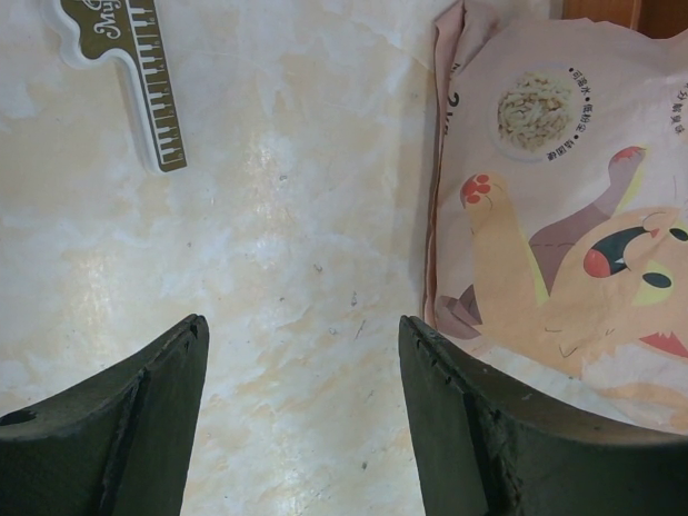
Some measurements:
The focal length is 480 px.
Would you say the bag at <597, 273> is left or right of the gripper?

Right, judging by the image.

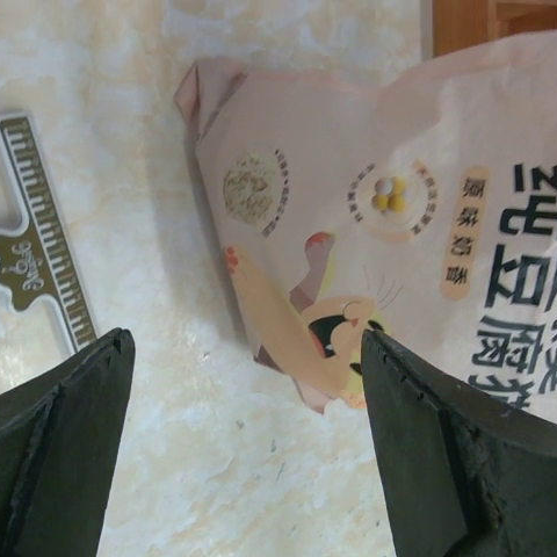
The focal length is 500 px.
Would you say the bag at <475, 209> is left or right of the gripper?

Right, judging by the image.

